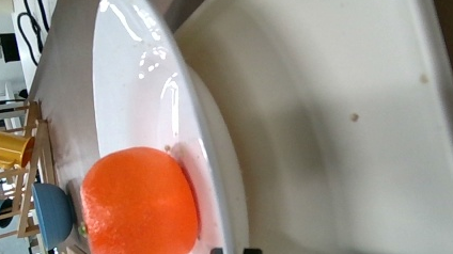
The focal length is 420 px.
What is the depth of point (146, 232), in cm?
19.6
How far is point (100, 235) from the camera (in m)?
0.192
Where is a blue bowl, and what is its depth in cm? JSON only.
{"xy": [51, 202], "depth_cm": 78.8}
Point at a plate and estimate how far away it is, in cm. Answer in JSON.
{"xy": [315, 47], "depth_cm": 15.6}
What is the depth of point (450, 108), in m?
0.114
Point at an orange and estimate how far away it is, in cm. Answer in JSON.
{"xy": [139, 210], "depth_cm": 19.6}
